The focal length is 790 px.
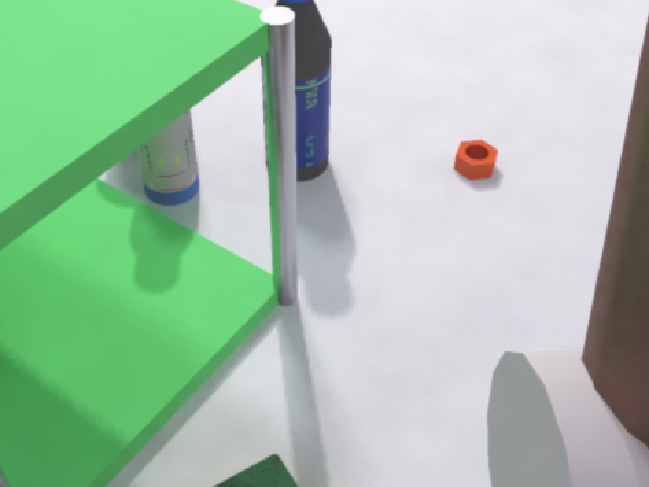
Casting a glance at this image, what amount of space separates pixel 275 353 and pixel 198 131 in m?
0.258

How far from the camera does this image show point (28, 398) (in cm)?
49.9

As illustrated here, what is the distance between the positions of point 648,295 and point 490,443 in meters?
0.133

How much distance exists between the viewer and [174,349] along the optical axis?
1.731ft

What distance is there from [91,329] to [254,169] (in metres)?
0.214

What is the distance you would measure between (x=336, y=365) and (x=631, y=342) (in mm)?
305

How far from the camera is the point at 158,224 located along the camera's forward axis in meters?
0.608

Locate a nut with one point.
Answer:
[475,159]

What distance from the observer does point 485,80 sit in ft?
2.546

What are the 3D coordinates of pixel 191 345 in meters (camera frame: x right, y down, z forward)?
(-0.090, 0.068, 0.530)

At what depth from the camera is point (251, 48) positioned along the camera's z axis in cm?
40.8

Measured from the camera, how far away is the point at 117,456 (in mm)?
474

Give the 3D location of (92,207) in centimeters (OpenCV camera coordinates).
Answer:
(-18.5, -2.8, 62.0)

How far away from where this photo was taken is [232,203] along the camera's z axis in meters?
0.650

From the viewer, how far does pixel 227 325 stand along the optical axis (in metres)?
0.542
